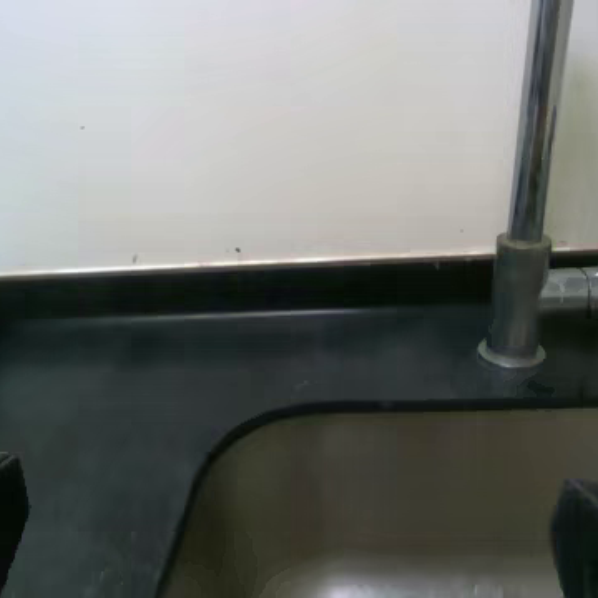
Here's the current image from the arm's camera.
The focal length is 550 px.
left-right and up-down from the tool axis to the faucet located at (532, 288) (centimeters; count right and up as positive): (17, -10)
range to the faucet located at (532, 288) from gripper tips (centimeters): 35
